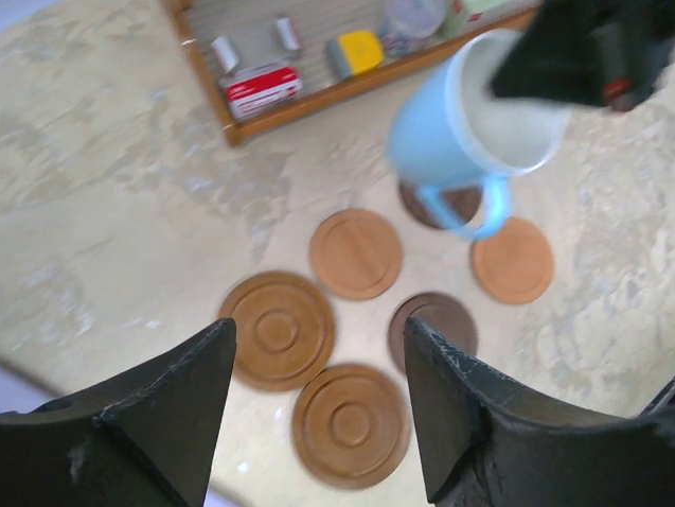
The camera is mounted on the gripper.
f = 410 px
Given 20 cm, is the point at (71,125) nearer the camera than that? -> no
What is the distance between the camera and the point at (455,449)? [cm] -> 8.6 cm
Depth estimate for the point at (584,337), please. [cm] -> 42.2 cm
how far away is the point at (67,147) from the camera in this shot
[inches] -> 15.5 in
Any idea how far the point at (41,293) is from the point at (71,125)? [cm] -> 16.2 cm
